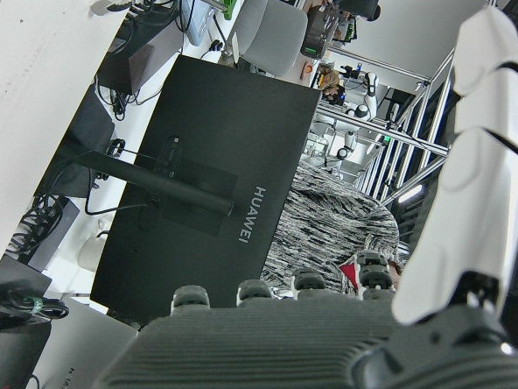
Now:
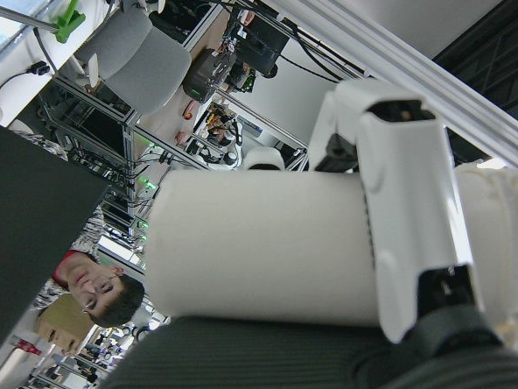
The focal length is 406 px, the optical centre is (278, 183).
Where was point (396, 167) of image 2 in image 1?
moved
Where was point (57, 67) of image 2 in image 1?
[226, 42]
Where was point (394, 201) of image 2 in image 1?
moved
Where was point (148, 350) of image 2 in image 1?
on the gripper
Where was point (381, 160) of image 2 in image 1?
moved
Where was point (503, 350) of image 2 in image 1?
on the gripper
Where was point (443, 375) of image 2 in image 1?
on the gripper
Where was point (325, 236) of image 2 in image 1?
out of view
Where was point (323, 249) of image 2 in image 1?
out of view
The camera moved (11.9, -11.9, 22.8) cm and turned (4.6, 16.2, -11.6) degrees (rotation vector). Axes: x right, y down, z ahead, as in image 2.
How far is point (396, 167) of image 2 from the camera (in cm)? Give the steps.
Match in image 1: it moved, so can't triangulate
Estimated depth ≈ 9.0 cm
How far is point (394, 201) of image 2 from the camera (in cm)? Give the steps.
Match in image 1: it moved, so can't triangulate
Estimated depth ≈ 8.9 cm
